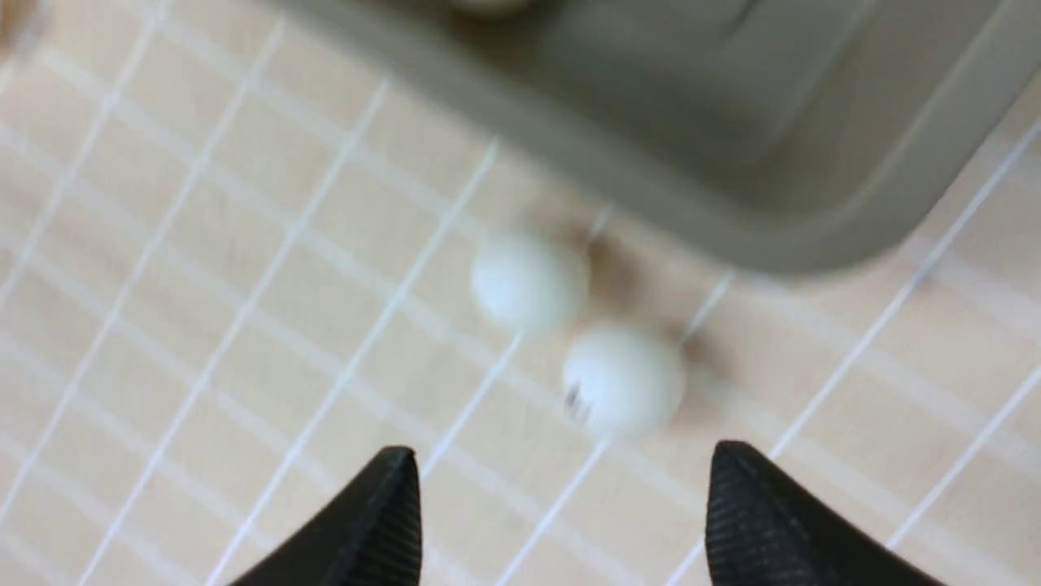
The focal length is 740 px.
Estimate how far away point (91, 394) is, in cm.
31.3
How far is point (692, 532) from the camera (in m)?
0.261
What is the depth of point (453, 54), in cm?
17.3
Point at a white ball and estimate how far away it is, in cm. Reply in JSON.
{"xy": [623, 365], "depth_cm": 22.6}
